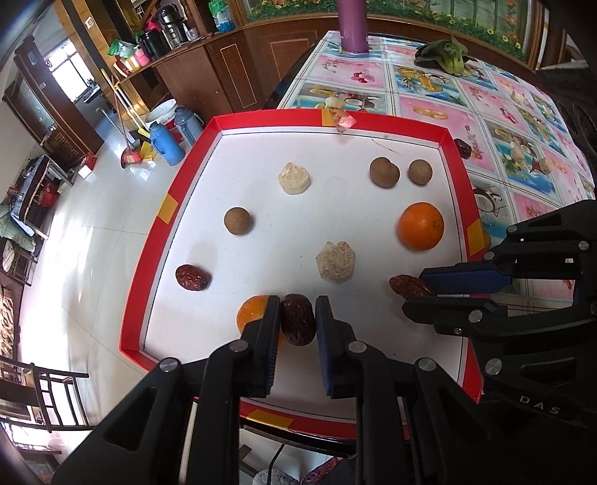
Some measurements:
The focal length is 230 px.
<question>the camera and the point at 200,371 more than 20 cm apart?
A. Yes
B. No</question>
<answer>B.</answer>
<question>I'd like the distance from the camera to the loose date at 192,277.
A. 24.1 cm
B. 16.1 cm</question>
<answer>B.</answer>
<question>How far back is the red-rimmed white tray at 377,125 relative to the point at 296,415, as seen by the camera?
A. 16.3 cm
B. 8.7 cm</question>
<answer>B.</answer>
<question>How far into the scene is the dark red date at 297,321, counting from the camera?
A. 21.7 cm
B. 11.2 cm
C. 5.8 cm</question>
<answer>B.</answer>
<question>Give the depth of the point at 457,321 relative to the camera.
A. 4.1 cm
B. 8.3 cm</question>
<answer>B.</answer>
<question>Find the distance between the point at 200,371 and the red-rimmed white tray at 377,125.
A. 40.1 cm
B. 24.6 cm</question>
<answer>B.</answer>
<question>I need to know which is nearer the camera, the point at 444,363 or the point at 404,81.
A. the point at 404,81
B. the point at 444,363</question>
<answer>B.</answer>
